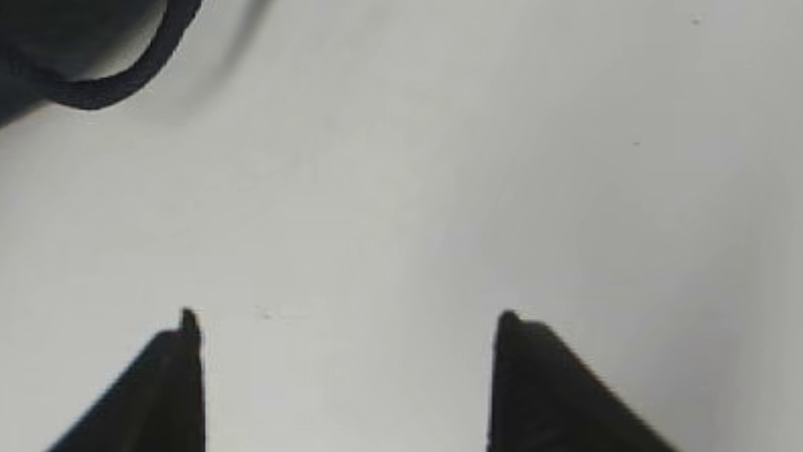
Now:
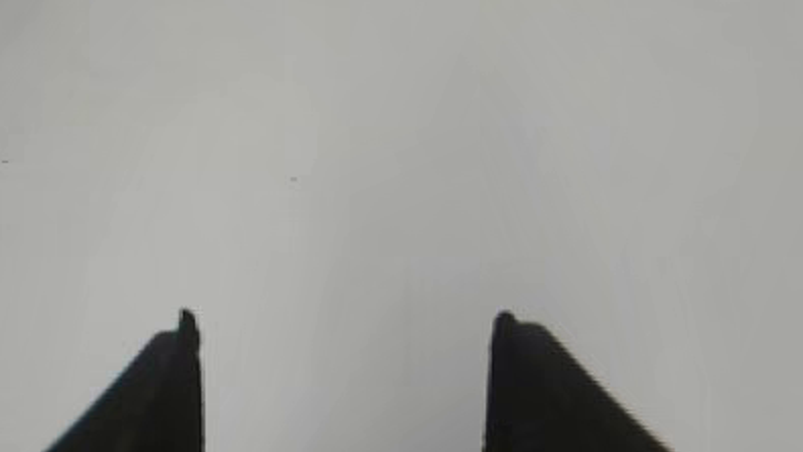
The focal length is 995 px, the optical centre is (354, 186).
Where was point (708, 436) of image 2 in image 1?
out of view
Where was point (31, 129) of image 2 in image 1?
[298, 274]
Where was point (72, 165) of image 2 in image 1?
[326, 320]
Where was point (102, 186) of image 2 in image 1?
[348, 347]
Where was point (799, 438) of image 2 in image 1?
out of view
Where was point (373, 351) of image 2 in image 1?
out of view
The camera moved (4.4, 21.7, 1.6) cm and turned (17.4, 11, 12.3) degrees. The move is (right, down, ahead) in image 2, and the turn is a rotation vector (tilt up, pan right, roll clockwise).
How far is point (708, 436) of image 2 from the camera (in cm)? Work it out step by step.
In image 1: out of view, so can't triangulate
Depth: about 35.1 cm
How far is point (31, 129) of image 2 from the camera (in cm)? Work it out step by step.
In image 1: (298, 274)
Lens distortion: small
With the camera's turn undone = (298, 274) rotated by (-17.4, -11, -12.3) degrees = (147, 637)
Disparity in y = 637 - 129 = 508 px
Pixels from centre = 637 - 186 = 451 px
Depth = (focal length * move down - pixels from centre * move ahead) / disparity = (995 * 21.7 - 451 * 1.6) / 508 = (21591.5 - 721.6) / 508 = 20869.9 / 508 = 41.1 cm
